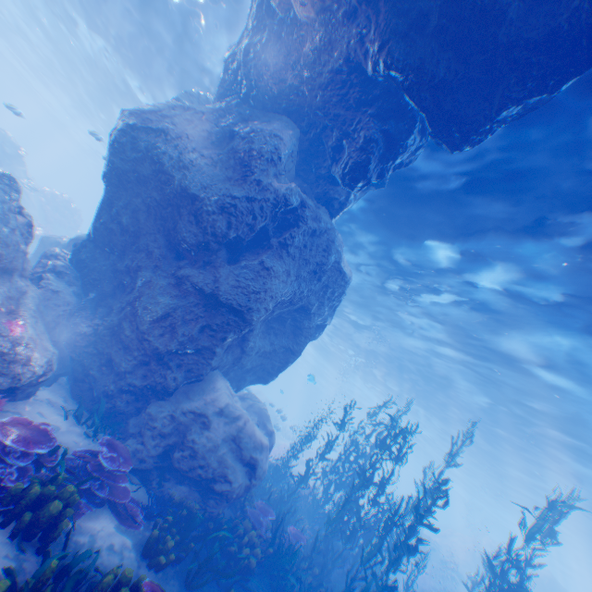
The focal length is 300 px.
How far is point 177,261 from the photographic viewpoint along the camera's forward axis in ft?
28.8

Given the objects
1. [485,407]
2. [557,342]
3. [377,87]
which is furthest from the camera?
[485,407]

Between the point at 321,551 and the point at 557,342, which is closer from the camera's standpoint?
the point at 321,551

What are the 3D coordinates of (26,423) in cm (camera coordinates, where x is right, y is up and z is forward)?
(-478, -225, 525)

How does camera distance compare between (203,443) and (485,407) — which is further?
(485,407)

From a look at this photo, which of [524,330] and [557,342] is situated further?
[524,330]

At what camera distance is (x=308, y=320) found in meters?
11.9

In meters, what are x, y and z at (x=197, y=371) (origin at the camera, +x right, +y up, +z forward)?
(-2.92, -2.23, 8.77)

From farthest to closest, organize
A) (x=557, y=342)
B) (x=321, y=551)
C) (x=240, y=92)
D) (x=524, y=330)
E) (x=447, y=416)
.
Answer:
1. (x=447, y=416)
2. (x=524, y=330)
3. (x=557, y=342)
4. (x=321, y=551)
5. (x=240, y=92)

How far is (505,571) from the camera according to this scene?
29.3 ft

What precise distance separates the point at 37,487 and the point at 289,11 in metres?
11.3

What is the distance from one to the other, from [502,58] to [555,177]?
12.2 feet

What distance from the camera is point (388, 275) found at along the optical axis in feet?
53.8

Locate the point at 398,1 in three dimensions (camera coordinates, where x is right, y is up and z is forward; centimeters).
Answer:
(202, 581, 584)

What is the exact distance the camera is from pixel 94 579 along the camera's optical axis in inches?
175

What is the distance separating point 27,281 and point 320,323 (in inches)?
375

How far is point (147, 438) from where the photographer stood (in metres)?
7.91

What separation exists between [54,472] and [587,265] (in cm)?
1418

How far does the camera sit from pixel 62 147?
74.1m

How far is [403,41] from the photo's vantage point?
604cm

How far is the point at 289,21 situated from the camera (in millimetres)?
7566

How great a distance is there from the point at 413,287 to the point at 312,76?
434 inches

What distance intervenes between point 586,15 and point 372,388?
3755cm
